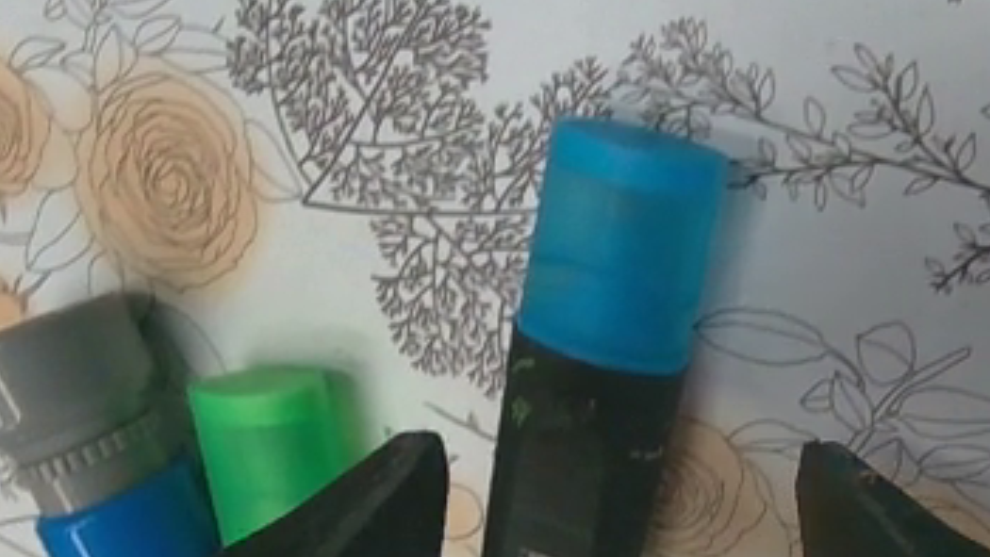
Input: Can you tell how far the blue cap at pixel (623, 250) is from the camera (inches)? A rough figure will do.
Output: ~6 inches.
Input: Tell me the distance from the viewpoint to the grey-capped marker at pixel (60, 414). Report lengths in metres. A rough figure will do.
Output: ~0.19 metres.
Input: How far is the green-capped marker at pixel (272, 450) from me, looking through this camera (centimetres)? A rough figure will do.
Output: ~19 centimetres.
